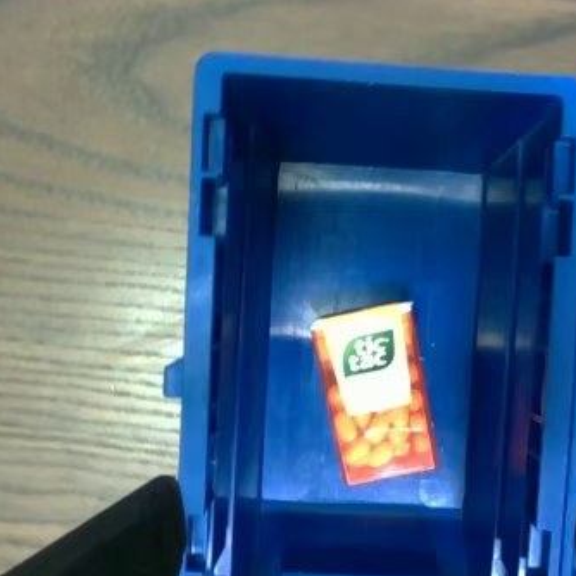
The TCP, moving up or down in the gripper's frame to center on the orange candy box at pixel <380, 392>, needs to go 4 centimeters down.
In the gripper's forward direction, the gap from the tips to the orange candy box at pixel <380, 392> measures 9 centimeters.
